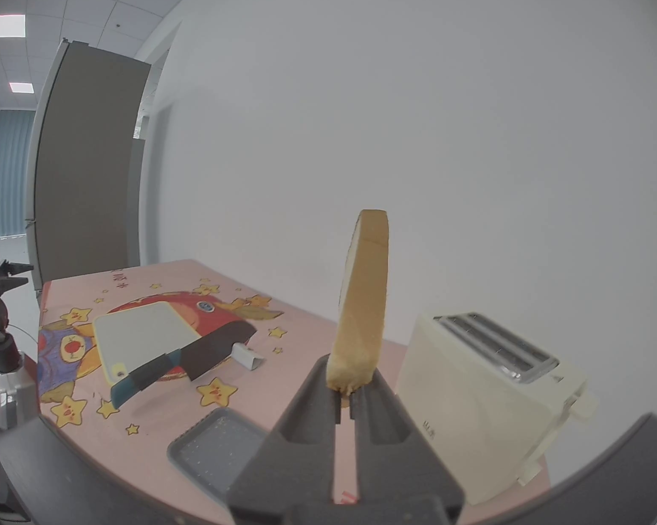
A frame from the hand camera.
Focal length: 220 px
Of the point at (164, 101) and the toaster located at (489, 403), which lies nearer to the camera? The toaster located at (489, 403)
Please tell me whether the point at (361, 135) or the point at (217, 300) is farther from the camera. The point at (217, 300)
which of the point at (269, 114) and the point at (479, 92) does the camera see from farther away The point at (269, 114)
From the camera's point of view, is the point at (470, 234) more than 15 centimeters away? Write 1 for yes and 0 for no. 1
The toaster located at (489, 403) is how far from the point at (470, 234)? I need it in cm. 31 centimeters
